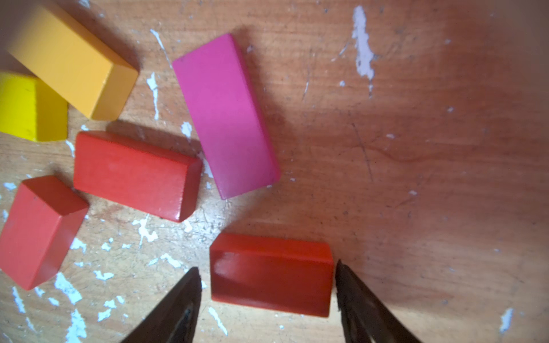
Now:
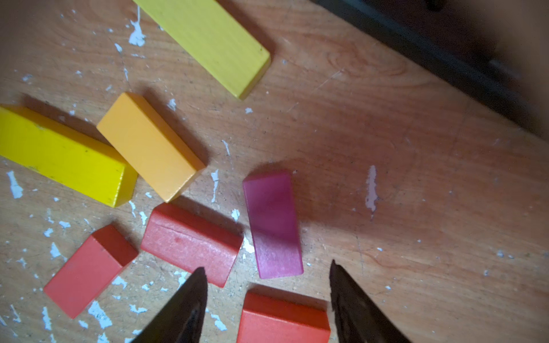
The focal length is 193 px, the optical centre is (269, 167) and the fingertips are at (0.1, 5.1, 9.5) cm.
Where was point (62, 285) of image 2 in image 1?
[7, 253]
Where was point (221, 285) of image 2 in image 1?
[177, 220]
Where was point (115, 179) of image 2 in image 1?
[29, 104]
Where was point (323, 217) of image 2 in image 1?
[299, 105]
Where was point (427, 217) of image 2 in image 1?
[458, 67]
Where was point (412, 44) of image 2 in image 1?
out of view
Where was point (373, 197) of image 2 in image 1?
[367, 57]
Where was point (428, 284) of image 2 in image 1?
[476, 177]
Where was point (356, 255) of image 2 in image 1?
[357, 152]
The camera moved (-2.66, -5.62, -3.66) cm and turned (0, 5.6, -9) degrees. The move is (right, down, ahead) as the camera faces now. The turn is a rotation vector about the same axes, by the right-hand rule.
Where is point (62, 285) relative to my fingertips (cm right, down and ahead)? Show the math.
Same point in image 1: (7, 253)
Lens distortion: small
With the camera's turn undone = (7, 253) rotated by (0, -5.6, 9) degrees = (-68, 216)
Shift in x = -68 - 62 = -130 px
Pixels from centre = -68 - 269 = -337 px
Depth = (focal length · move right - pixels from centre · move ahead) / shift = (193 · (-2.66) - (-337) · (-3.66)) / (-130) = (-513.38 - 1233.42) / (-130) = -1746.8 / (-130) = 13.4 cm
Right of the camera ≈ -14.4 cm
Down from the camera ≈ 7.7 cm
From the fingertips = (right, down, depth) - fingertips = (-14.4, 7.7, 13.4) - (0.1, 5.1, 9.5) = (-14.5, 2.6, 3.9) cm
Between the fingers? no
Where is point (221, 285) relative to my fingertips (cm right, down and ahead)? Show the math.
Same point in image 1: (177, 220)
Lens distortion: small
With the camera's turn undone = (177, 220) rotated by (0, -5.6, 9) degrees = (145, 206)
Shift in y = 206 - 285 = -79 px
Pixels from centre = 206 - 167 = 39 px
Depth = (focal length · move down - pixels from centre · move ahead) / shift = (193 · (-5.62) - 39 · (-3.66)) / (-79) = (-1084.66 - (-142.74)) / (-79) = -941.92 / (-79) = 11.9 cm
Right of the camera ≈ -3.0 cm
Down from the camera ≈ 6.8 cm
From the fingertips = (right, down, depth) - fingertips = (-3.0, 6.8, 11.9) - (0.1, 5.1, 9.5) = (-3.1, 1.7, 2.4) cm
Between the fingers? no
